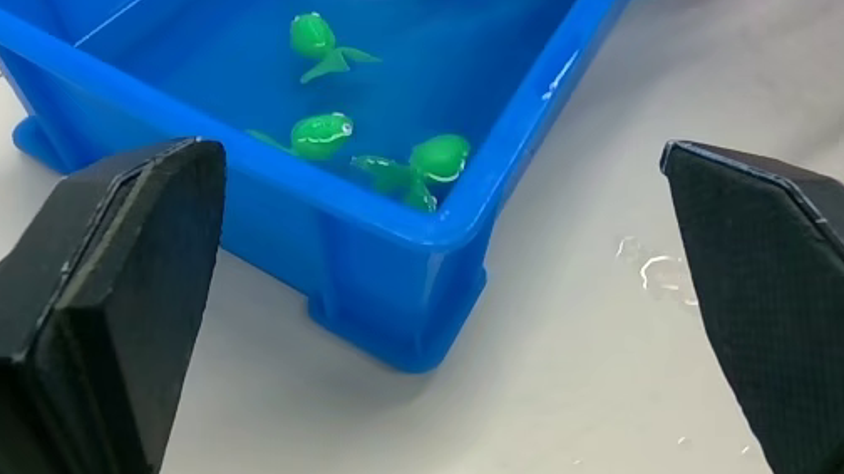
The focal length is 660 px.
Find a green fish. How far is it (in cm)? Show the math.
Pixel: (312, 36)
Endpoints: (325, 20), (339, 70)
Size in pixels = √((339 - 325)² + (70 - 20)²) = 52 px
Actual size ≈ 2.0 cm
Depth = focal length × actual size / size in pixels = 660 × 2.0 / 52 = 25.4 cm
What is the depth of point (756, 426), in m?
0.076
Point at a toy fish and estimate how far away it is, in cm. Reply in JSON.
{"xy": [437, 161], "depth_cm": 22.9}
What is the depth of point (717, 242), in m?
0.085
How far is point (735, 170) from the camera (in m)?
0.080
